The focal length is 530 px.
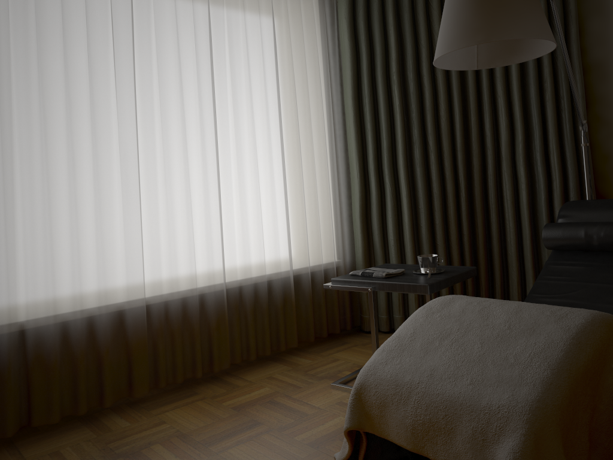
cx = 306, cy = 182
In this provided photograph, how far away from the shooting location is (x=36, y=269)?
2.25m

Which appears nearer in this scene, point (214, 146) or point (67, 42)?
point (67, 42)

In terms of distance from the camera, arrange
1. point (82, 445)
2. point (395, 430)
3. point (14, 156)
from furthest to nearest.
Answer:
point (14, 156) → point (82, 445) → point (395, 430)

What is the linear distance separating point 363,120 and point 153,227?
5.16 ft

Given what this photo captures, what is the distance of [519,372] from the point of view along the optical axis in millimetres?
1416

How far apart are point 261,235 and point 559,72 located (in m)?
2.15

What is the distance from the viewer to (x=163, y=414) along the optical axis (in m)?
2.35

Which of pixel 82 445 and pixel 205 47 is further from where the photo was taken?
pixel 205 47

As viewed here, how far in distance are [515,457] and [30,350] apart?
1913 mm

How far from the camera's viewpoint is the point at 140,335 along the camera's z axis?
8.19 feet

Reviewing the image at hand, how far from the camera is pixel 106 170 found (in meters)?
2.48

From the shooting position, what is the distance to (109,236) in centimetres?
247

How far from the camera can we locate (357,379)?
1.69m

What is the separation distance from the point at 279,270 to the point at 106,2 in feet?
5.47

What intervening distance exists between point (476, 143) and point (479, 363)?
7.00 ft

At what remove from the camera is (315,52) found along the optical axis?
3389mm

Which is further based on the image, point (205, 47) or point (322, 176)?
point (322, 176)

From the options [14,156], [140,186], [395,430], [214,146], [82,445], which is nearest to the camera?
[395,430]

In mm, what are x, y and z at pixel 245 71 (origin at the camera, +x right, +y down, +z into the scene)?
(-349, -635, 3034)

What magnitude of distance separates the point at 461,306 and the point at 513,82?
2.05 metres

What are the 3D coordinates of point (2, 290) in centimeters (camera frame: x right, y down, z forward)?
(-123, 44, 214)

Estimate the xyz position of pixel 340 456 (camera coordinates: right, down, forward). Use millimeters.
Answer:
(112, 906, 1750)

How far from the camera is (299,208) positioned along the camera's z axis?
10.6 feet
